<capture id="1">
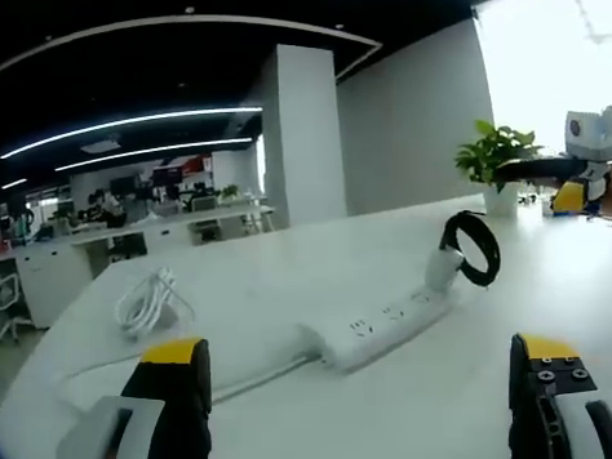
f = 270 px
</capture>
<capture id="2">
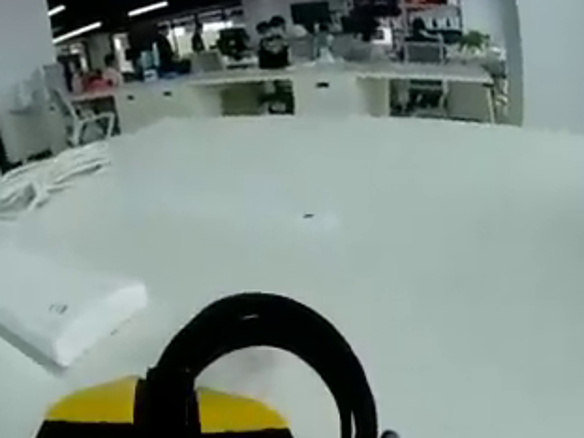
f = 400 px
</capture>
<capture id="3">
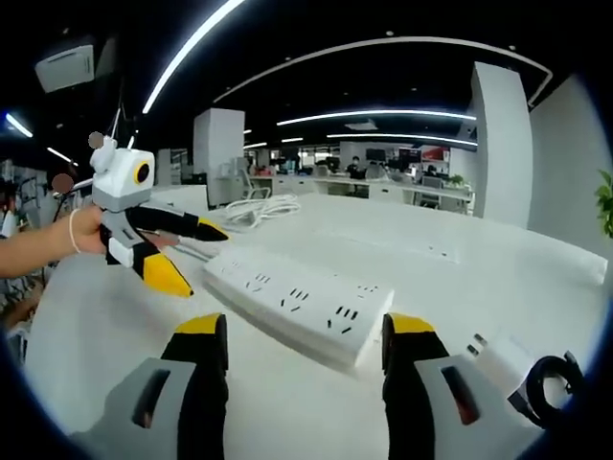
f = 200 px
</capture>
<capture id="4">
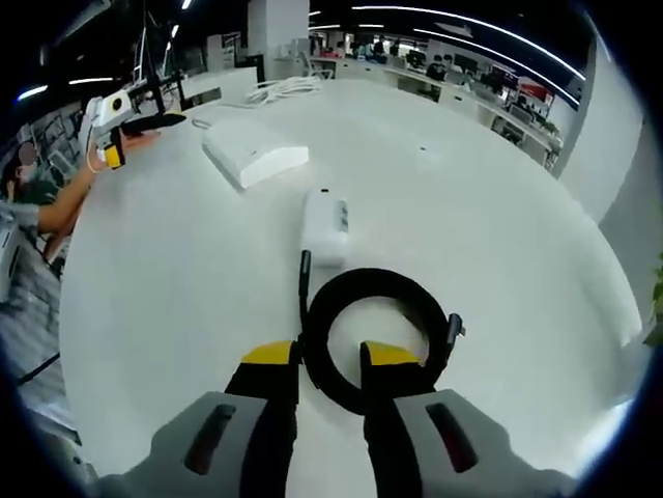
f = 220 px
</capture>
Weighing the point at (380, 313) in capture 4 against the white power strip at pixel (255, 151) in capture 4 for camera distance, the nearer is the point at (380, 313) in capture 4.
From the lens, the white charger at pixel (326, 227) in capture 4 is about 14.5 centimeters away.
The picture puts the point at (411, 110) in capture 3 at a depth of 339.8 centimeters.
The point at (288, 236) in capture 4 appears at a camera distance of 19.6 centimeters.
